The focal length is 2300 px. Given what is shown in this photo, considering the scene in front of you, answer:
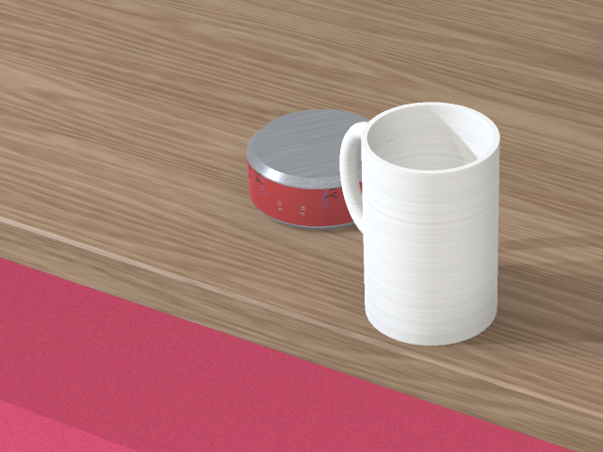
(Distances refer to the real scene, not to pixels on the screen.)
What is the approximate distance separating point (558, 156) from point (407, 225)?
0.22 m

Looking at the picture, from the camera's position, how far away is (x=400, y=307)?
1.21 m

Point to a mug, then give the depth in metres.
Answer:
(426, 219), 1.175 metres

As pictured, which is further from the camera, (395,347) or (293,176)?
(293,176)

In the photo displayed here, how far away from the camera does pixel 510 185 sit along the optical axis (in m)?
1.35

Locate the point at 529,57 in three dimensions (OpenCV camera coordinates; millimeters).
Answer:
(146, -108, 1475)

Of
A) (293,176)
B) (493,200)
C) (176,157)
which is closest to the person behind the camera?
(493,200)

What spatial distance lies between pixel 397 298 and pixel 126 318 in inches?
59.64

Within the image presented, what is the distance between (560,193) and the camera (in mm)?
1339

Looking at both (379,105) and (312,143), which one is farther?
(379,105)

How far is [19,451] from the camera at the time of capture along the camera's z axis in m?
2.50

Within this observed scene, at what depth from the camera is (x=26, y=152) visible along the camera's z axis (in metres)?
1.40

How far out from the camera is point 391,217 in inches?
46.53

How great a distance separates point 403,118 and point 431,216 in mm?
70

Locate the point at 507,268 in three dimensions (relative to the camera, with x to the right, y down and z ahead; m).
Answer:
(0.114, 0.024, 1.276)

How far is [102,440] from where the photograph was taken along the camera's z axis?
2.51 m

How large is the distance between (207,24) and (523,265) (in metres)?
0.35

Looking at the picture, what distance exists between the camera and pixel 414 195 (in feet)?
3.83
